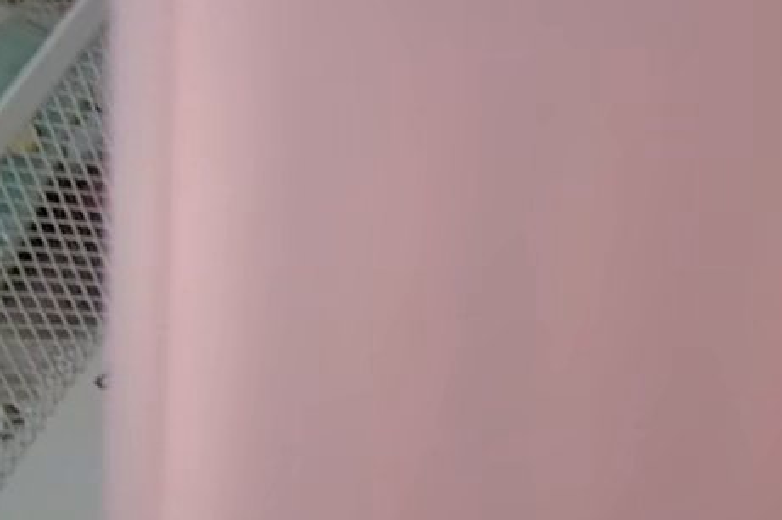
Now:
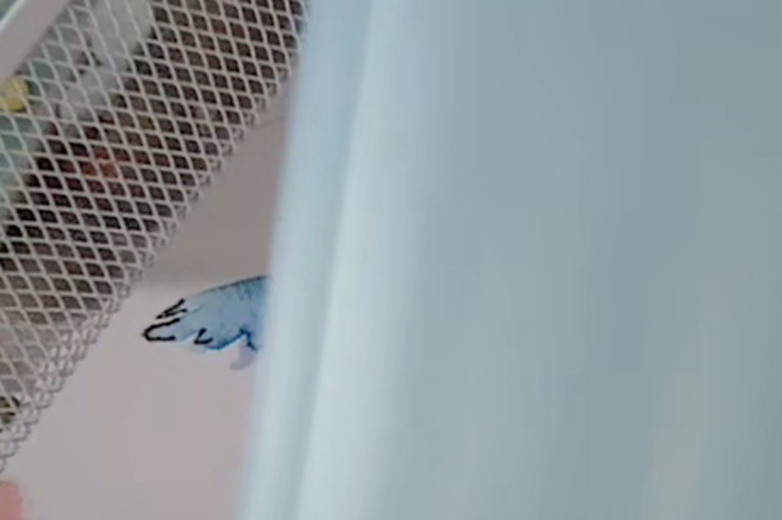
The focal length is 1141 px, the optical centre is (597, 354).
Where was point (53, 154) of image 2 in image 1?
[60, 189]
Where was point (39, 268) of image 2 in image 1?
[46, 290]
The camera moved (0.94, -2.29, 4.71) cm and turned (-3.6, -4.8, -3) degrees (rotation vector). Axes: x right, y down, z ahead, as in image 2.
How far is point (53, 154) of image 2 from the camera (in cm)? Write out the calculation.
Match in image 1: (60, 189)
Lens distortion: small, but non-square pixels can throw off triangulation
Depth by eye ≈ 25.1 cm
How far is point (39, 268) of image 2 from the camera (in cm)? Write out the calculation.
Match in image 1: (46, 290)
Lens distortion: small
Without the rotation = (46, 290) rotated by (3.6, 4.8, 3) degrees = (162, 196)
Disparity in x = 162 − 39 = 123 px
Pixels from centre = 162 − 597 = -435 px
Depth = (focal length × move right − pixels from centre × move ahead) ÷ disparity = (1141 × 0.94 − (-435) × 4.71) ÷ 123 = (1072.54 − (-2048.85)) ÷ 123 = 3121.39 ÷ 123 = 25.4 cm
